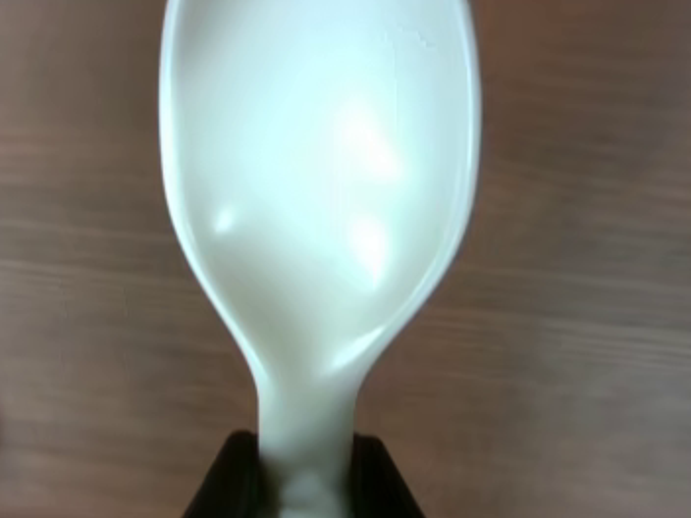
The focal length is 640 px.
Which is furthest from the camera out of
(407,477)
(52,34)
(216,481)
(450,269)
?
(407,477)

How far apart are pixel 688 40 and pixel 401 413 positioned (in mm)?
106

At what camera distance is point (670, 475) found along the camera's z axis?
0.567ft

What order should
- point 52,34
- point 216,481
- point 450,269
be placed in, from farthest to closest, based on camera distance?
point 450,269 → point 52,34 → point 216,481

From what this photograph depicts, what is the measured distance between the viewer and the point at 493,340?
0.512ft

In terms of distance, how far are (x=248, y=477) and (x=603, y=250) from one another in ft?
0.33

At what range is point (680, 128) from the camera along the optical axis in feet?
0.43

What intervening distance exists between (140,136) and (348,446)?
3.37 inches

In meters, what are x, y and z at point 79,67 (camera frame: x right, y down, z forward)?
(-0.057, -0.041, 0.130)

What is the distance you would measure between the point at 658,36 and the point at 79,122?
0.12 metres

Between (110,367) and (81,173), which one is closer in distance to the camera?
(81,173)

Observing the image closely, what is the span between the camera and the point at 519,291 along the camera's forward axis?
0.492 feet

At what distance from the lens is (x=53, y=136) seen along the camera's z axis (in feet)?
0.45

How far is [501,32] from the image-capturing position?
12.4 cm

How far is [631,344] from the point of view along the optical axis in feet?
0.51

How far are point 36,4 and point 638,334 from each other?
0.15m

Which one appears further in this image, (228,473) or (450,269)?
(450,269)

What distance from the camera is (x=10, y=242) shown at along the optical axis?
15.0 cm

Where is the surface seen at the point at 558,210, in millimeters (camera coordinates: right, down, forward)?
(46, -11, 141)

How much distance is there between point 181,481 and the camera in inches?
7.19

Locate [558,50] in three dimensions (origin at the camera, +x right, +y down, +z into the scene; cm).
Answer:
(4.2, -4.1, 12.5)

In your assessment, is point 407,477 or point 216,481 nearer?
point 216,481

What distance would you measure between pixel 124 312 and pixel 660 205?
0.414ft
